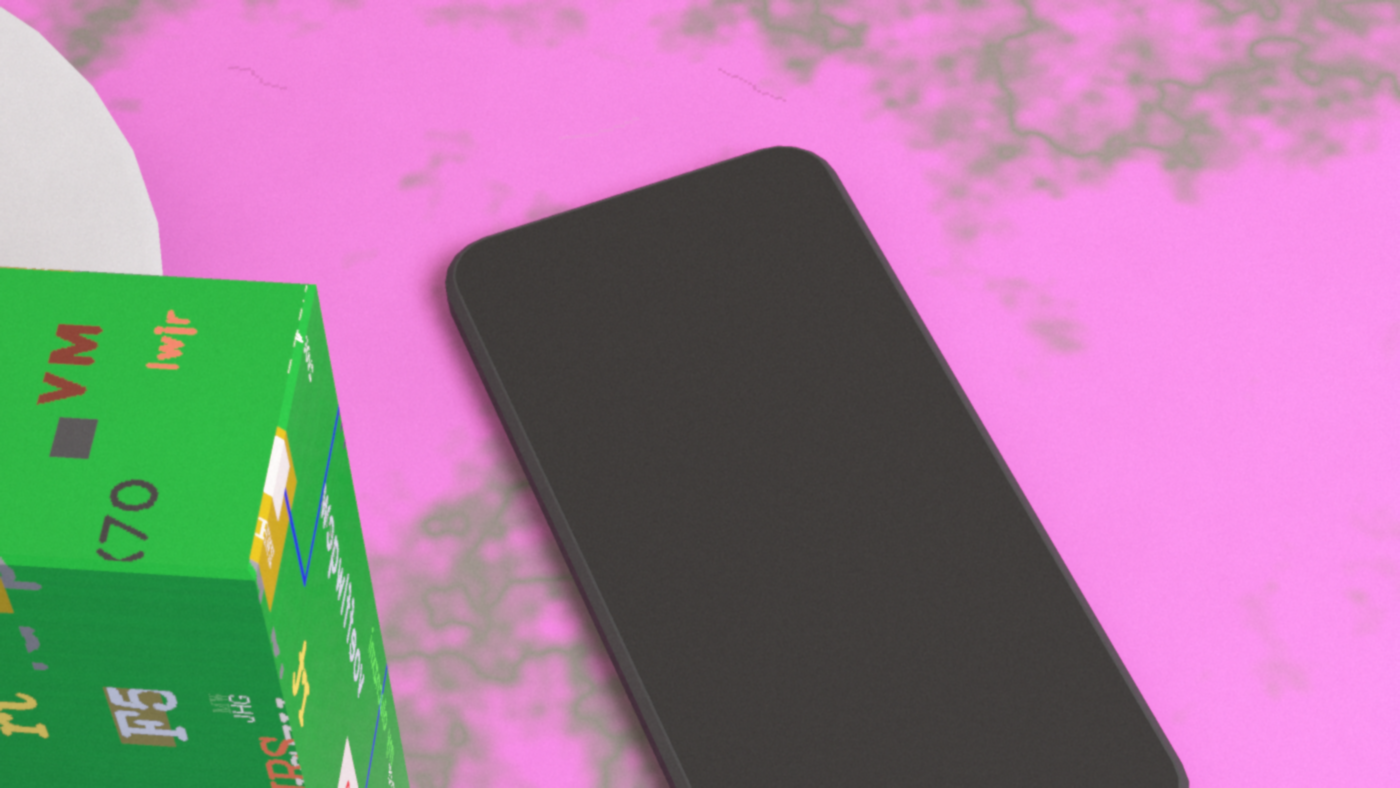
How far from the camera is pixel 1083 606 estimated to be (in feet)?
1.605

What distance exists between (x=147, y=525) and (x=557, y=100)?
273 millimetres

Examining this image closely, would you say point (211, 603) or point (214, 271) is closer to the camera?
point (211, 603)

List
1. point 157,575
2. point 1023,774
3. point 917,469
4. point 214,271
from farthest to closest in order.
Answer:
point 214,271 → point 917,469 → point 1023,774 → point 157,575

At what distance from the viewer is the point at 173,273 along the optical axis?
1.788 feet

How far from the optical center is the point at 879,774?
470 mm

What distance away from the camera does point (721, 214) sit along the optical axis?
21.30 inches

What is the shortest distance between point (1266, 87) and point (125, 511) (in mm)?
318

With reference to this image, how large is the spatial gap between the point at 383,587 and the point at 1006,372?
0.117 meters

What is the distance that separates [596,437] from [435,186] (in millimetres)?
73

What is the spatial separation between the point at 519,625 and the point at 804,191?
102 mm

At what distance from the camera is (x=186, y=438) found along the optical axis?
314mm

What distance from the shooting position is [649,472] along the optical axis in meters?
0.506

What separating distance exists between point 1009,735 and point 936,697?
0.044 ft

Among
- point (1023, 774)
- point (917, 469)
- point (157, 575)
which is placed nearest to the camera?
point (157, 575)

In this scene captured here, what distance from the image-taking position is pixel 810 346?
1.714ft

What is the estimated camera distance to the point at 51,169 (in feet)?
1.772

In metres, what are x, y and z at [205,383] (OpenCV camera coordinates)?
(-0.053, -0.001, 0.319)

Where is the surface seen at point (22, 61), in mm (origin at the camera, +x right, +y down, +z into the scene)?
(-126, -62, 553)

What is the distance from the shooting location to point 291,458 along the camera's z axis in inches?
12.58

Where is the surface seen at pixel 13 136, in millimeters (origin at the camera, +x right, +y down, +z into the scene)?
(-127, -47, 546)

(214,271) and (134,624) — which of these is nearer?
(134,624)
